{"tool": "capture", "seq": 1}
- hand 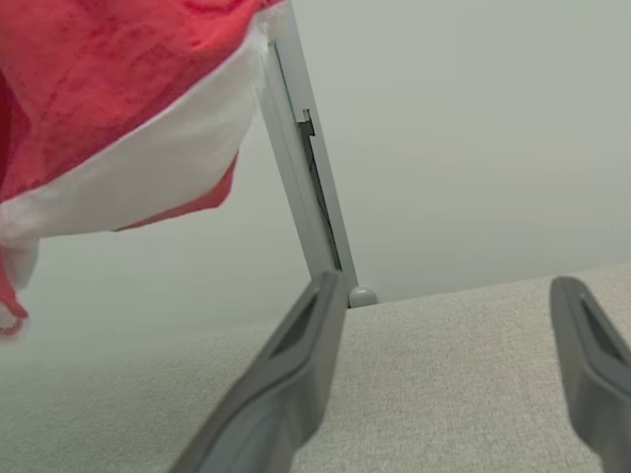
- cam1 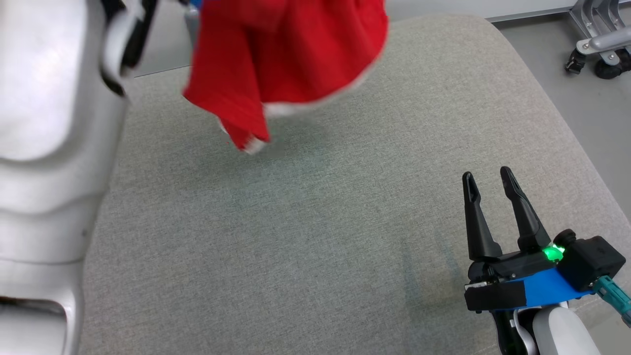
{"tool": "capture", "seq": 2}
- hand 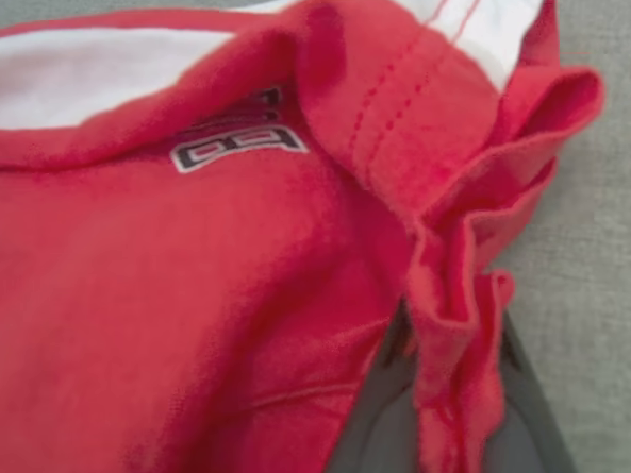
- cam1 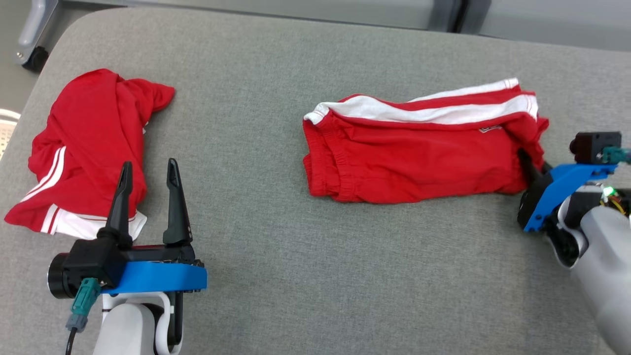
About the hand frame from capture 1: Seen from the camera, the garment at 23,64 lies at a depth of 22 cm.
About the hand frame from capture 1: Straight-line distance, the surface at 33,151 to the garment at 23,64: 3 cm.
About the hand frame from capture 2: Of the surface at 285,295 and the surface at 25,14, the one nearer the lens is the surface at 285,295.
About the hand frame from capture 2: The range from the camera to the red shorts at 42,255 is 11 cm.
